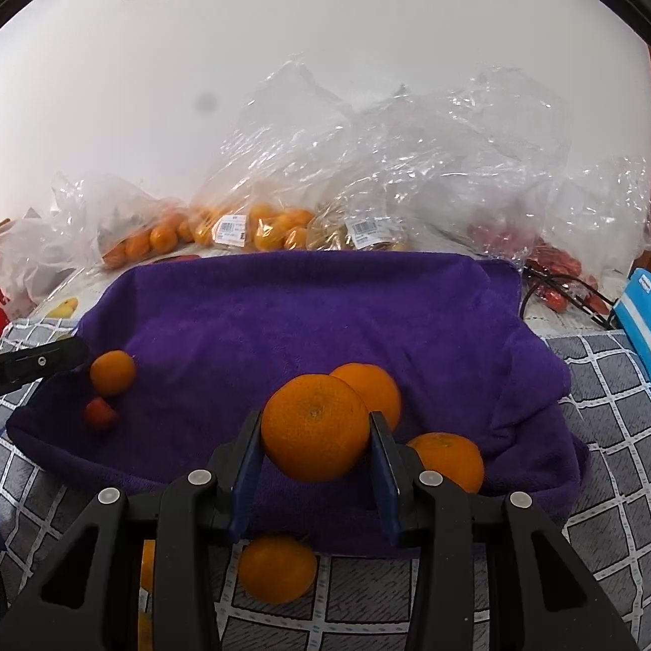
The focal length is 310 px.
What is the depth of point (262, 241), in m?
0.314
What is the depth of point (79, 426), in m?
0.163
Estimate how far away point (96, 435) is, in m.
0.161
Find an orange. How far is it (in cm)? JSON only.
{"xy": [316, 428], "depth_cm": 9.6}
